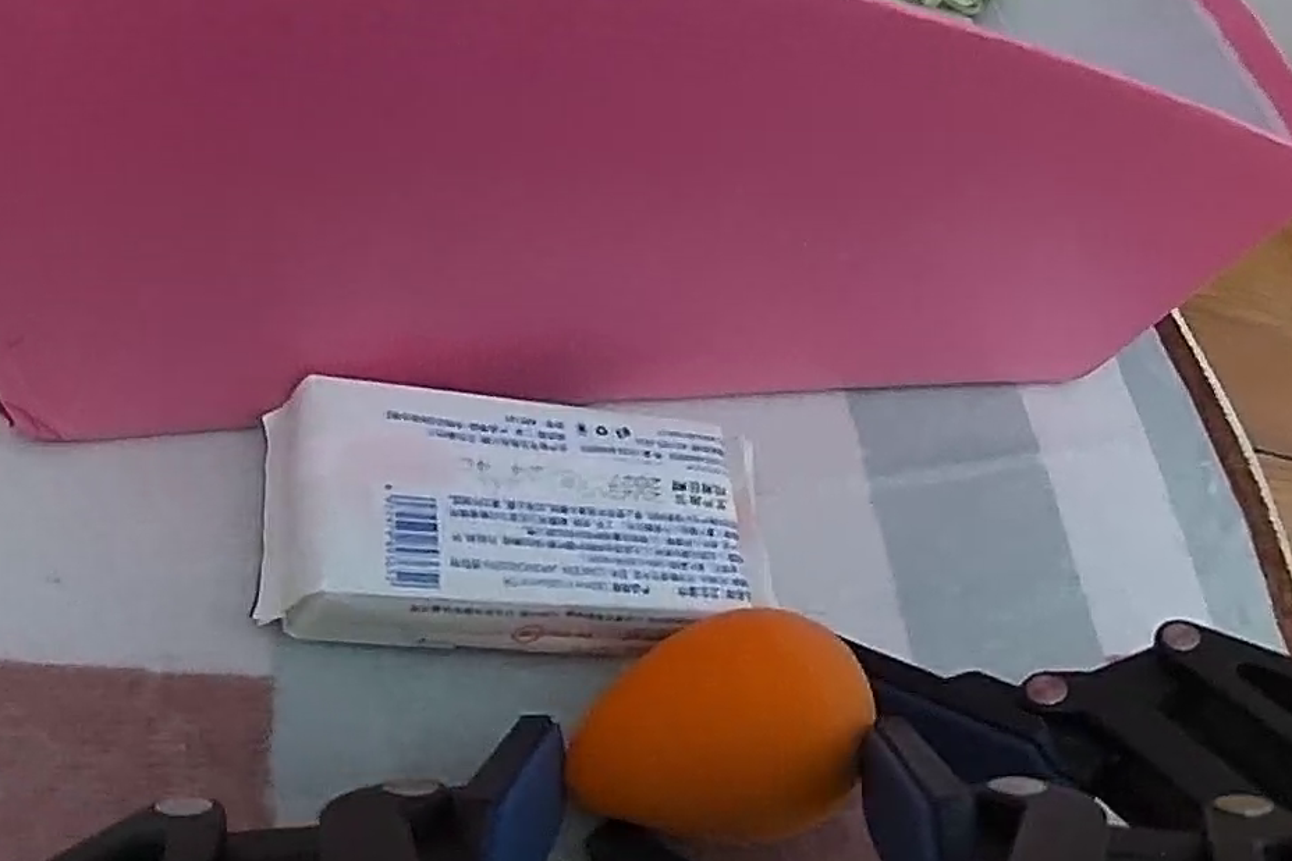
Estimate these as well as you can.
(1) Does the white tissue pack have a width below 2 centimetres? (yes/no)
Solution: No.
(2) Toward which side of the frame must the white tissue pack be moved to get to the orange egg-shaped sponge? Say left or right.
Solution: Right.
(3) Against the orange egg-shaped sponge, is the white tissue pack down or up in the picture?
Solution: Up.
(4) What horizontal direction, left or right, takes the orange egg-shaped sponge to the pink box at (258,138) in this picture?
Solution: Left.
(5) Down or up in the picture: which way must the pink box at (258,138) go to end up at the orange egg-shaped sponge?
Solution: Down.
